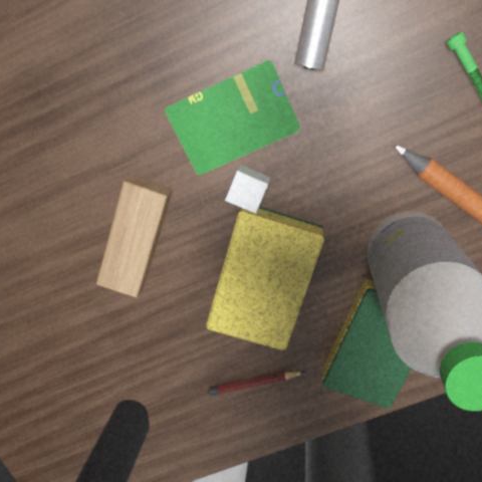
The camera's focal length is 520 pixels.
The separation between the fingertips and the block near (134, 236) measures 31 cm.
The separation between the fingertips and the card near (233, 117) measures 30 cm.
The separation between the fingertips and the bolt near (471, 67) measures 31 cm.
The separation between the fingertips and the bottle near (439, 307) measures 17 cm.
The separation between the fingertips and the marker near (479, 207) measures 30 cm.
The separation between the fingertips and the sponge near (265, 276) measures 28 cm.
